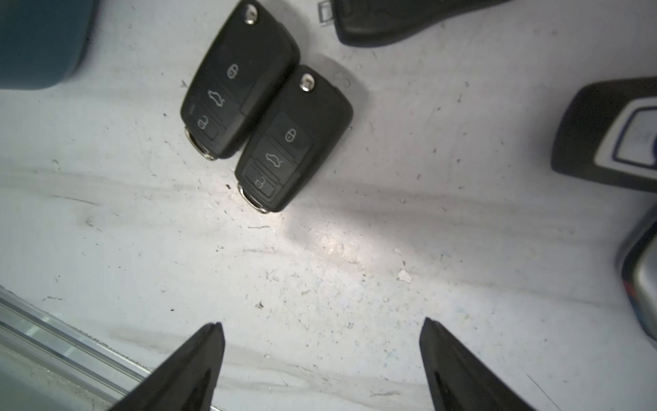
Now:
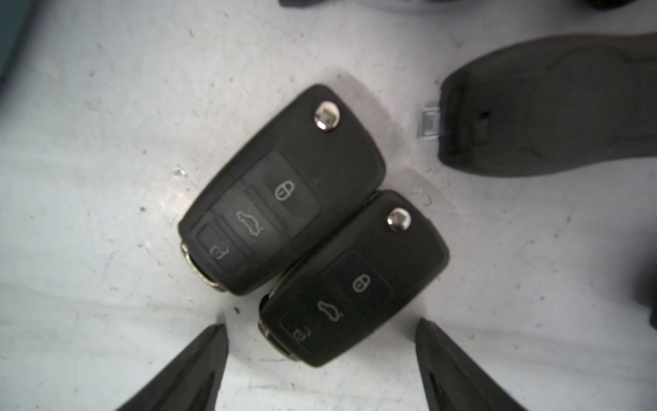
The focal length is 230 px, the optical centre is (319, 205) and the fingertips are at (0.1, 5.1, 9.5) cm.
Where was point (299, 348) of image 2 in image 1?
[260, 196]
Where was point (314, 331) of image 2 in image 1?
[266, 178]
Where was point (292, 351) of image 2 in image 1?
[256, 200]
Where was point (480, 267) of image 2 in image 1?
[399, 136]
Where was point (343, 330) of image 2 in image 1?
[283, 173]
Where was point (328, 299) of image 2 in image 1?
[271, 151]
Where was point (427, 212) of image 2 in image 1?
[346, 91]
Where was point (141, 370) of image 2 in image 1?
[175, 237]
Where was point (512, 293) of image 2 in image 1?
[431, 158]
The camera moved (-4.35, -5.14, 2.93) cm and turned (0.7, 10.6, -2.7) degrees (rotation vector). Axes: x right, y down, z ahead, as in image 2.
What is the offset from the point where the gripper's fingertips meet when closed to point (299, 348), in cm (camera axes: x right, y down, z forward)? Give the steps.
Match in image 1: (260, 196)
Lens distortion: small
Corrected for the turn = (260, 196) rotated by (-0.7, -10.6, 2.7) degrees = (212, 194)
Parallax in y = 194 - 348 = -154 px
Pixels from centre = 194 - 205 = -11 px
Depth = (focal length * move down - pixels from centre * move ahead) / parallax = (230 * (-5.14) - (-11) * 2.93) / (-154) = (-1182.2 - (-32.23)) / (-154) = -1149.97 / (-154) = 7.5 cm
Right of the camera ≈ -0.6 cm
Down from the camera ≈ 4.3 cm
From the fingertips = (right, down, depth) - fingertips = (-0.6, 4.3, 7.5) - (0.1, 5.1, 9.5) = (-0.7, -0.8, -2.0) cm
Would the fingertips close on that exact spot? maybe
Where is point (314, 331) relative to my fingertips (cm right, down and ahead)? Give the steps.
Match in image 1: (266, 178)
Lens distortion: small
Corrected for the turn = (266, 178) rotated by (-0.7, -10.6, 2.7) degrees = (220, 176)
Parallax in y = 176 - 331 = -155 px
Pixels from centre = 176 - 205 = -29 px
Depth = (focal length * move down - pixels from centre * move ahead) / parallax = (230 * (-5.14) - (-29) * 2.93) / (-155) = (-1182.2 - (-84.97)) / (-155) = -1097.23 / (-155) = 7.1 cm
Right of the camera ≈ -0.2 cm
Down from the camera ≈ 3.6 cm
From the fingertips = (right, down, depth) - fingertips = (-0.2, 3.6, 7.1) - (0.1, 5.1, 9.5) = (-0.3, -1.5, -2.4) cm
Would the fingertips close on that exact spot? no
